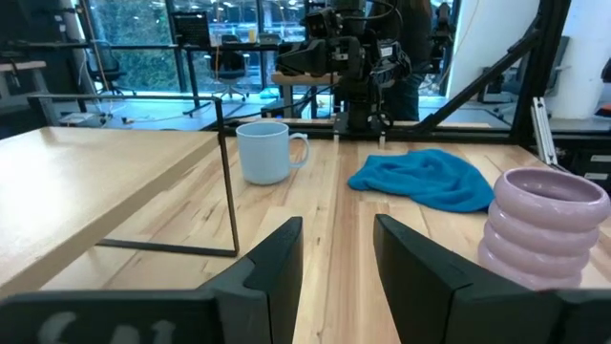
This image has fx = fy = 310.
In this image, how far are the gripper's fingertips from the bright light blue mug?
39.1 cm.
